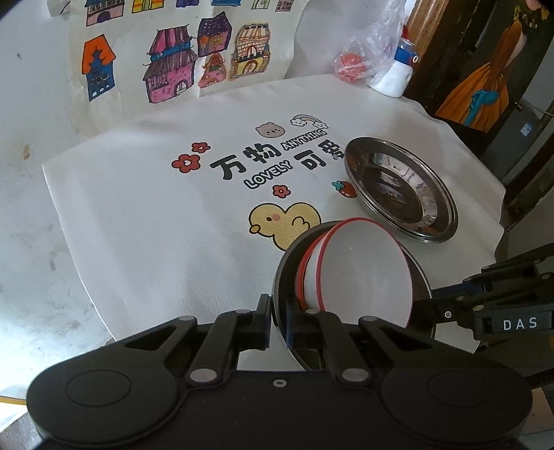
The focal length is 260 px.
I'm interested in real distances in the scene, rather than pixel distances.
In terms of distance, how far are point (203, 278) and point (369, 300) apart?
12.7cm

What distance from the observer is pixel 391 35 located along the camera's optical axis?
0.378 m

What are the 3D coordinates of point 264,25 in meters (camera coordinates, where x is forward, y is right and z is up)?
(0.314, -0.024, 0.346)

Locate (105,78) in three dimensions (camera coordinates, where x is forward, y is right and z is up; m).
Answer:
(0.214, -0.209, 0.193)

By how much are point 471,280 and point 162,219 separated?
0.870 ft

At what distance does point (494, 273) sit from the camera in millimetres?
149

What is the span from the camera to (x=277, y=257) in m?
0.226

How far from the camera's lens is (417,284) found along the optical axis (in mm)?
176

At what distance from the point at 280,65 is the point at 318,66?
130 millimetres

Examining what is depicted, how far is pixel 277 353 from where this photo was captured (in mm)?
177

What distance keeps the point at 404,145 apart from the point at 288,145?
22.8cm

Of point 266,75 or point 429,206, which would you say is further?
point 266,75

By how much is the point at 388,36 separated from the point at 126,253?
1.945 ft

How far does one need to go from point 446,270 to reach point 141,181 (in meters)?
0.357

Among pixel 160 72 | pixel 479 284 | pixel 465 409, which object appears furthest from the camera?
pixel 160 72

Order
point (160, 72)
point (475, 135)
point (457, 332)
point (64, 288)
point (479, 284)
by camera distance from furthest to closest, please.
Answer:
point (475, 135)
point (64, 288)
point (160, 72)
point (457, 332)
point (479, 284)

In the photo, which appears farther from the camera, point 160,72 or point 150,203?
point 160,72

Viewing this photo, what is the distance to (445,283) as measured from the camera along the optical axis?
0.821ft

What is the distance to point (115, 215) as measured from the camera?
21.0cm

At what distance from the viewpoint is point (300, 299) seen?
13.9cm

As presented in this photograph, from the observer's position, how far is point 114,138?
261 millimetres

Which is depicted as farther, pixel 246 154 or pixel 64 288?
pixel 64 288

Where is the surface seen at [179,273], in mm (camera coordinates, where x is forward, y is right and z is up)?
(197, -80, -28)
